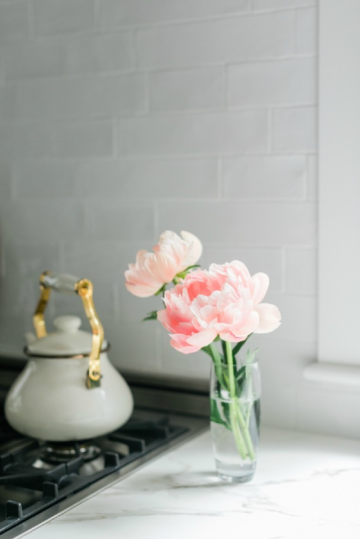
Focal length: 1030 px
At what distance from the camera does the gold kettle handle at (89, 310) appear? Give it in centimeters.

147.0

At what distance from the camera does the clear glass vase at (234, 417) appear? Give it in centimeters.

133.1

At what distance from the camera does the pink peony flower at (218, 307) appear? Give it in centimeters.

123.4

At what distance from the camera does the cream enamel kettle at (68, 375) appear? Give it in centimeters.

144.3

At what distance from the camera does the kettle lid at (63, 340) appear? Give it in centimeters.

146.9

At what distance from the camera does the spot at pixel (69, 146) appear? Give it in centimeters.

172.4

